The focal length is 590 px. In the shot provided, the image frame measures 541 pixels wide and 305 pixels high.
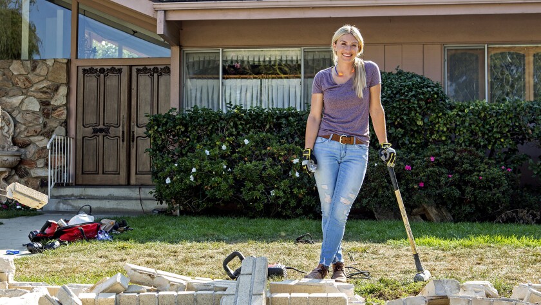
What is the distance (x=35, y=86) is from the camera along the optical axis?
10.9 meters

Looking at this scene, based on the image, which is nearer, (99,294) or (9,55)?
(99,294)

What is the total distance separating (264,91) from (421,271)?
6.19m

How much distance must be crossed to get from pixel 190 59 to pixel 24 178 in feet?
12.4

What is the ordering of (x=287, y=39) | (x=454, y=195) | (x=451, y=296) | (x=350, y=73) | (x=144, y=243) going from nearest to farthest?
1. (x=451, y=296)
2. (x=350, y=73)
3. (x=144, y=243)
4. (x=454, y=195)
5. (x=287, y=39)

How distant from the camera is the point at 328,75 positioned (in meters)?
4.25

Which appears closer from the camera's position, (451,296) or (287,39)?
(451,296)

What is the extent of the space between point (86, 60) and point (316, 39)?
4.31 metres

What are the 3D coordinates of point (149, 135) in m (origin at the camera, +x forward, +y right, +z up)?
(9.35, -1.93, 0.28)

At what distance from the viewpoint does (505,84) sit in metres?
9.88

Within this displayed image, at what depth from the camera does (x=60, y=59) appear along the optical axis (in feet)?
35.9

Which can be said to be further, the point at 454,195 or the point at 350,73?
the point at 454,195

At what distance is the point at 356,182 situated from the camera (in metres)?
4.06

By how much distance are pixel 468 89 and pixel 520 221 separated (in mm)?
2614

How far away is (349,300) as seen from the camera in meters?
3.42

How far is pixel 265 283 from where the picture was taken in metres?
3.27

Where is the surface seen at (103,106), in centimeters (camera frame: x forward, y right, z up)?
(1097, -313, 86)

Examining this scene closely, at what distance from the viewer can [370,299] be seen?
12.7 feet

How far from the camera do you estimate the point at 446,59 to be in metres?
9.98

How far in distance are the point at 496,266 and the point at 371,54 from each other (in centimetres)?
569

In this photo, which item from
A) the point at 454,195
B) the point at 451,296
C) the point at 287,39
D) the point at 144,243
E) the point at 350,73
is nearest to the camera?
the point at 451,296

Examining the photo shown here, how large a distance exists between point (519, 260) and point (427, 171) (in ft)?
10.7

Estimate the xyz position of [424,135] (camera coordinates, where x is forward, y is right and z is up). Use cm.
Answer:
(896, 236, 27)
